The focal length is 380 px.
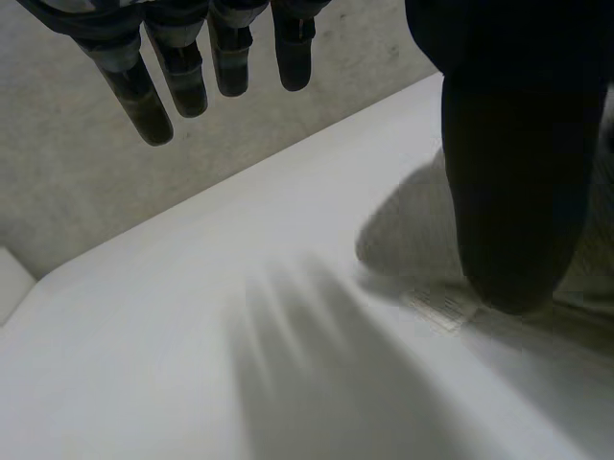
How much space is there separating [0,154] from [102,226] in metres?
0.182

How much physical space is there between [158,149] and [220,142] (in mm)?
107

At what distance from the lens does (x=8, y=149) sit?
0.592m

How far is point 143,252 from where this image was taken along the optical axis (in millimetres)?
566

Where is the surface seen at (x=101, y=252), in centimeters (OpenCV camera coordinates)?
(-35.6, 3.3, 64.4)

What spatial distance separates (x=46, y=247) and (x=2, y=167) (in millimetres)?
147

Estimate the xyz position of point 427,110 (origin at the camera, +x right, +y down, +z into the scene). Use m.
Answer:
(0.186, -0.191, 0.585)

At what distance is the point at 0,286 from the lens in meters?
0.569

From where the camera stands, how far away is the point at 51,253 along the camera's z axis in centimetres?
66.2

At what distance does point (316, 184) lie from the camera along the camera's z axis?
510 mm

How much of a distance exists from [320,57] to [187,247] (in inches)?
16.91

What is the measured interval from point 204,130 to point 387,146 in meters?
0.335

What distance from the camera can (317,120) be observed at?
28.55 inches

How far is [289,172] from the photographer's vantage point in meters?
0.597

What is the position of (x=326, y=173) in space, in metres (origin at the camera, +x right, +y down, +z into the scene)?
(0.026, -0.083, 0.528)

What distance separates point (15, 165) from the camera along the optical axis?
60.2cm

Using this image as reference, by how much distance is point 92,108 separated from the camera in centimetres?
60.8

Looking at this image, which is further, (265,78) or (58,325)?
(265,78)

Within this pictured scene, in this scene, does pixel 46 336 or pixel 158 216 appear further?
pixel 158 216

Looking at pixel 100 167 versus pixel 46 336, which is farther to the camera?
pixel 100 167

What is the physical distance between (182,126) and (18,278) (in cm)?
37.0
